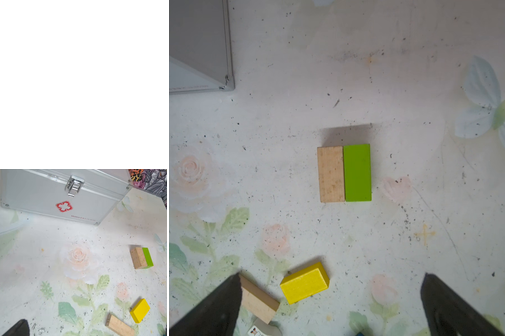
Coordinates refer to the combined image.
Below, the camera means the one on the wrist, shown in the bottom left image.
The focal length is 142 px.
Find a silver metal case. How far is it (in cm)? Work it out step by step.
Location: (54, 181)
Edge pixels: (1, 175), (130, 175)
Span in pixels = 130 − 1 = 129 px
True span ≈ 25.6 cm
Depth = focal length × true span ÷ span in pixels = 142 × 25.6 ÷ 129 = 28.2 cm
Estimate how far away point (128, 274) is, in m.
0.427
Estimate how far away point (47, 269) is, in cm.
30.8
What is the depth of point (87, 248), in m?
0.385
